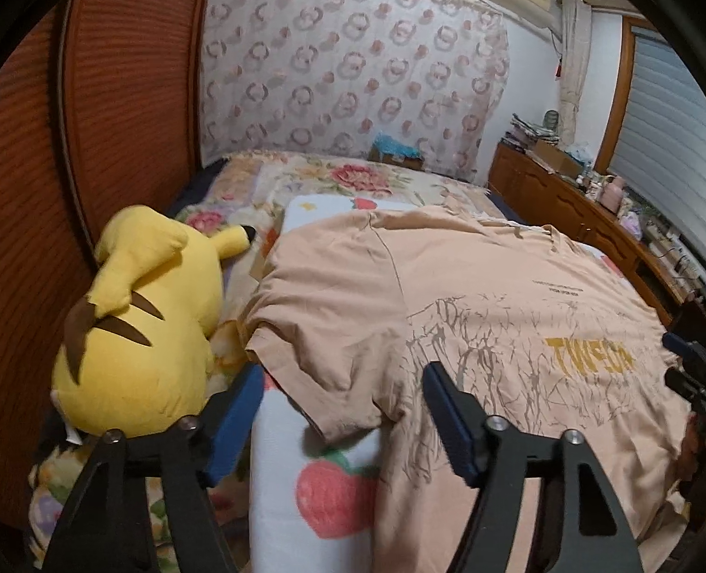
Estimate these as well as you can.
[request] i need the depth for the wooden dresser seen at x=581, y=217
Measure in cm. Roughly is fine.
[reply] approximately 114 centimetres
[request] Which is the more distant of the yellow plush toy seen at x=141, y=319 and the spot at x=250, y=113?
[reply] the spot at x=250, y=113
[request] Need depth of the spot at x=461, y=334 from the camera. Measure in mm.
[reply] approximately 195 millimetres
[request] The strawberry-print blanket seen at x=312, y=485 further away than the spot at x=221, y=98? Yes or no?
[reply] no
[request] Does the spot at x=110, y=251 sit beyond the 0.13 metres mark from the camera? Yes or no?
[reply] yes
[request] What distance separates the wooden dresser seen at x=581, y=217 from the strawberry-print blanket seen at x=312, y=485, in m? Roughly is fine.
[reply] approximately 1.70 metres
